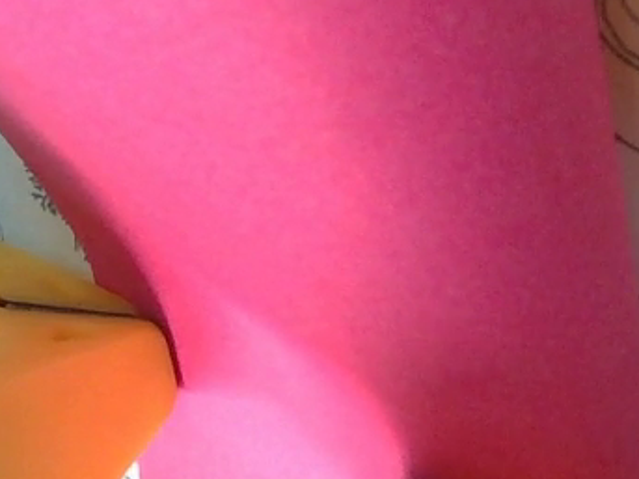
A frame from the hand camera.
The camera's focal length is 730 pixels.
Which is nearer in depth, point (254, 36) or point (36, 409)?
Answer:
Point (254, 36)
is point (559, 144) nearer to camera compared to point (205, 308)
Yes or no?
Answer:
Yes
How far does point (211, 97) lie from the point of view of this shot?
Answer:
Roughly 0.082 metres
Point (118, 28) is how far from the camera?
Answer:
Roughly 0.088 metres
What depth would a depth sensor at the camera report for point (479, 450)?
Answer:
Roughly 0.078 metres
